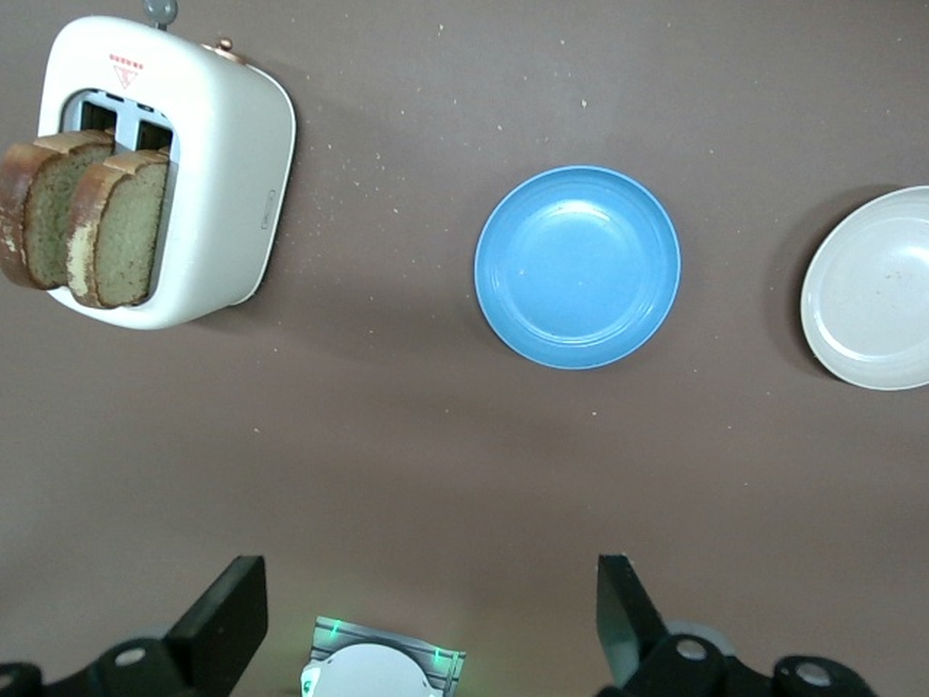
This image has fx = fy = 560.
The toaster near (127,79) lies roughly 41.0 centimeters from the fingertips.
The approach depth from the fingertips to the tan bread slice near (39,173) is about 20.0 centimeters.
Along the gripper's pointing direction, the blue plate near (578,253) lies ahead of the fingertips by 40.7 centimeters.
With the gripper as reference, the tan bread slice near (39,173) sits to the left.
